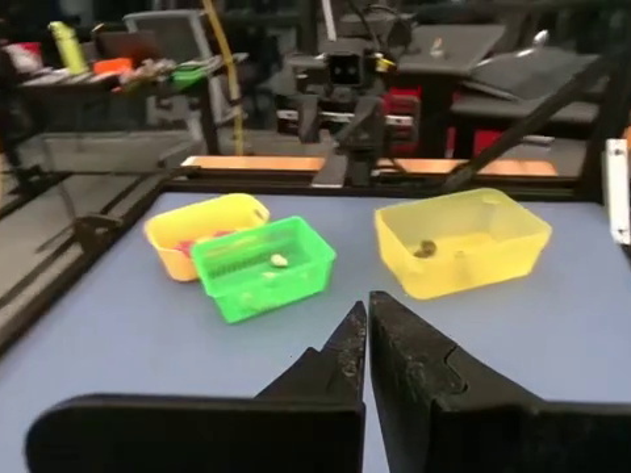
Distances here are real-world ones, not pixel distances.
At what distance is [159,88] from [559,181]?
1.881 meters

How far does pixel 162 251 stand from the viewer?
519mm

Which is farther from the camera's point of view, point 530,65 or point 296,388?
point 530,65

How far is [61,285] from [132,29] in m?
2.289

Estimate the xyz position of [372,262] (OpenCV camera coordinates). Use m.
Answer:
(0.076, 0.034, 0.566)

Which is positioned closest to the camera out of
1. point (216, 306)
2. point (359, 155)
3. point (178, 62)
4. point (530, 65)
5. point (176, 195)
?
point (216, 306)

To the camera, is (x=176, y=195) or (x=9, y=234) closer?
(x=176, y=195)

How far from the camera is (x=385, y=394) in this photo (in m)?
0.085

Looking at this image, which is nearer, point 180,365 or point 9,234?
point 180,365

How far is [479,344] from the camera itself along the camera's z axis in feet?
1.434

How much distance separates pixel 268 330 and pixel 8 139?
253.4 cm

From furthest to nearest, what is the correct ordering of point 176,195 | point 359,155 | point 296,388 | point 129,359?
point 176,195 → point 359,155 → point 129,359 → point 296,388

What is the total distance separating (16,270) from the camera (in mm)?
1973

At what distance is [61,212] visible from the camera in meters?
2.433

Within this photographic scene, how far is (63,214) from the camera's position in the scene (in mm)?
2405

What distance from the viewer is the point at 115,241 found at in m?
0.642

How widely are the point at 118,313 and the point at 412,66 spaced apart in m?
0.794

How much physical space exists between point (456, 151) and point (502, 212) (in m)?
0.483

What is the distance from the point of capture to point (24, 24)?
8.392 feet

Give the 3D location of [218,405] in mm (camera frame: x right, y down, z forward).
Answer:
(-8, 14, 35)

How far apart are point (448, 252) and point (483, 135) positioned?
0.517 meters

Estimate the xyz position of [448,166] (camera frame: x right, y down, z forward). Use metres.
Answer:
(0.256, -0.135, 0.816)

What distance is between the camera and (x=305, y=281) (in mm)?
496
